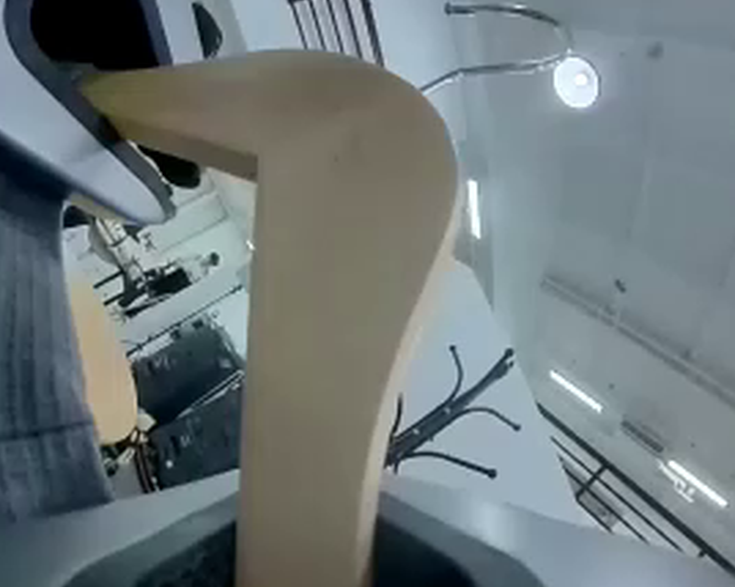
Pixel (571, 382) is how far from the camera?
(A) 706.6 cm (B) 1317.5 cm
(A) 706.6 cm
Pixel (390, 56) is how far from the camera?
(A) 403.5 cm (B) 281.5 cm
(A) 403.5 cm
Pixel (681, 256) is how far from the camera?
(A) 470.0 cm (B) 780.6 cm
(A) 470.0 cm
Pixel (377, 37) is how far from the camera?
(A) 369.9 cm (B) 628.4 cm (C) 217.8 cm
(A) 369.9 cm
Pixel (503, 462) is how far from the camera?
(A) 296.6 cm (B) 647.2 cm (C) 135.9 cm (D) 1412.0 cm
(A) 296.6 cm
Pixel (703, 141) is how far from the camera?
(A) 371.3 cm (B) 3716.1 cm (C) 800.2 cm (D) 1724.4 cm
(A) 371.3 cm
